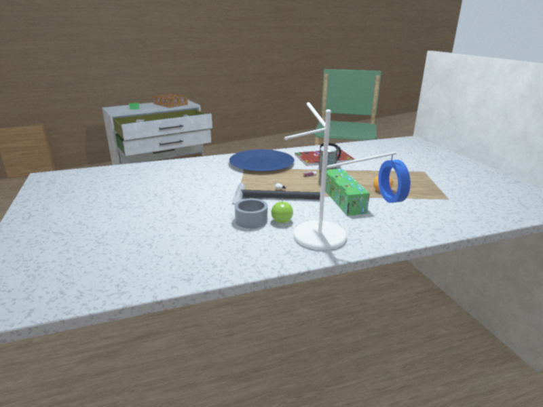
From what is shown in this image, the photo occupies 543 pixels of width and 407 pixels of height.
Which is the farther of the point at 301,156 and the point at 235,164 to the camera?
the point at 301,156

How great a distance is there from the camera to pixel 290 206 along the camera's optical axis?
1.083 meters

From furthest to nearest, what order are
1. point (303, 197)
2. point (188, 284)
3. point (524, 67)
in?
point (524, 67) > point (303, 197) > point (188, 284)

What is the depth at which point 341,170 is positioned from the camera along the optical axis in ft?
4.237

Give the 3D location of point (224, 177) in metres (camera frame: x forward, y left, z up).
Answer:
(1.415, 0.172, 0.095)

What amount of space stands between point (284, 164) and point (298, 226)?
505 millimetres

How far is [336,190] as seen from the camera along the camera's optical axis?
1199 mm

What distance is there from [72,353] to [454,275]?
167.7 centimetres

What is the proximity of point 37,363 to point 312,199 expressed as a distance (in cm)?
122.3

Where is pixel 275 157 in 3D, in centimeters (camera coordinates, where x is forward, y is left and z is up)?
(160.0, -1.5, 18.9)

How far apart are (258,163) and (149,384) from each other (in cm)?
91.3

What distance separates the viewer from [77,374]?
143.3 cm

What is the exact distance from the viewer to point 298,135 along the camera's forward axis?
83.9 centimetres

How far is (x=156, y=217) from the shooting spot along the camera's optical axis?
112.8cm

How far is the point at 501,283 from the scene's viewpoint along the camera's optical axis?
5.116 ft

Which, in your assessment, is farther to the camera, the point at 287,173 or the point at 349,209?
the point at 287,173

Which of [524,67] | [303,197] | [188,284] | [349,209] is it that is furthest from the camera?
[524,67]

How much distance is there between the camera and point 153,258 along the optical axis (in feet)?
3.066

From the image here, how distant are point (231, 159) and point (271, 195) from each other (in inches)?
15.00

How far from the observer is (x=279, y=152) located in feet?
5.348

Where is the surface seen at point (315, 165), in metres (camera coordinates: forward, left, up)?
(1.532, -0.173, 0.149)

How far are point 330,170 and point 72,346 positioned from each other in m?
1.235

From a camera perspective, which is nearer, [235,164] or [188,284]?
[188,284]
